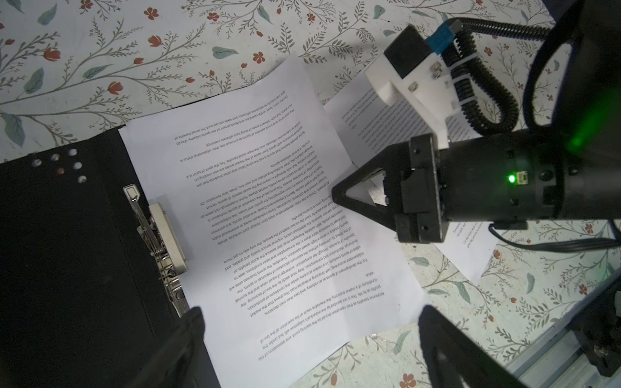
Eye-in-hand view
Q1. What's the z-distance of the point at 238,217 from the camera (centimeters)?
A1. 24.0 centimeters

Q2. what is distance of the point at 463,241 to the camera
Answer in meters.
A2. 0.293 meters

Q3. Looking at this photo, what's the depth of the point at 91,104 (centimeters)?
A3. 24.2 centimeters

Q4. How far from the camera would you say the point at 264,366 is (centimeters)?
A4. 21.6 centimeters

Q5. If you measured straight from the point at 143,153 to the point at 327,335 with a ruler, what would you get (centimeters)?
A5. 26.8 centimeters

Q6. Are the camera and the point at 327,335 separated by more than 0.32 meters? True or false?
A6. false

